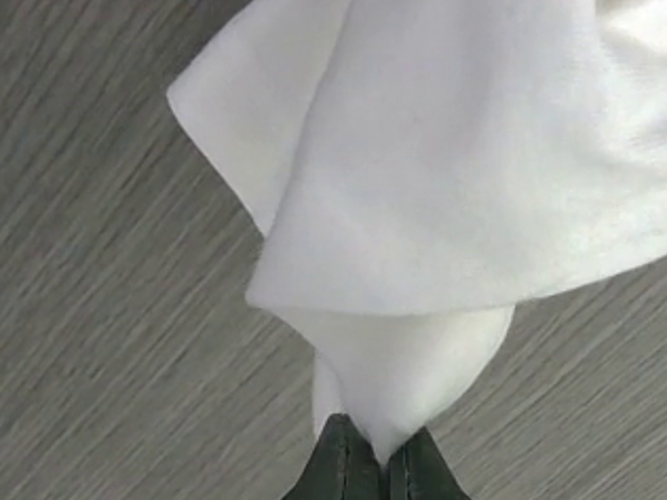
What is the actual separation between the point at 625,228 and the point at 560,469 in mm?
120

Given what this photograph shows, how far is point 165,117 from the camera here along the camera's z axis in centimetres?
19.1

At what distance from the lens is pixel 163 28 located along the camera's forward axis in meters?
0.183

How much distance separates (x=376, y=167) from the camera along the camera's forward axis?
0.131 metres

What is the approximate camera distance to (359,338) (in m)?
0.138

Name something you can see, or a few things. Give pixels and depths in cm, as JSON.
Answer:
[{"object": "cloth", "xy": [566, 93], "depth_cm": 11.9}]

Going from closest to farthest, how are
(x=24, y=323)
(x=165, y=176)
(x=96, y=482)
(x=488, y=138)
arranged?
(x=488, y=138), (x=165, y=176), (x=24, y=323), (x=96, y=482)

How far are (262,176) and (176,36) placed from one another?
0.112 feet

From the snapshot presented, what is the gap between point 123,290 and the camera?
0.695ft

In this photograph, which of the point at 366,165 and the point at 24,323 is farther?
the point at 24,323

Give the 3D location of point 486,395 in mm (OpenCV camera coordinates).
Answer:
(41, 39, 217)

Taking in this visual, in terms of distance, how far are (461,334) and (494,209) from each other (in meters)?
0.023

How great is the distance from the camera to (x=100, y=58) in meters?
0.187

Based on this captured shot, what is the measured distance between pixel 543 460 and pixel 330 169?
13.1 centimetres

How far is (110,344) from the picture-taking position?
22.0cm

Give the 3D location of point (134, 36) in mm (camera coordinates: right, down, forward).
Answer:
(-42, -45, 184)

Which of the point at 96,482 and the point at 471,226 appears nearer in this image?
the point at 471,226

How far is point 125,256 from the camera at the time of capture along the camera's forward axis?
0.682 feet
